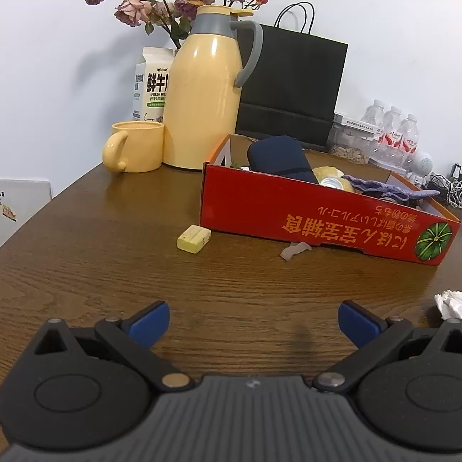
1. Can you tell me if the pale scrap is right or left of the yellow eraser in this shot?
Right.
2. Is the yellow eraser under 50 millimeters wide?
Yes.
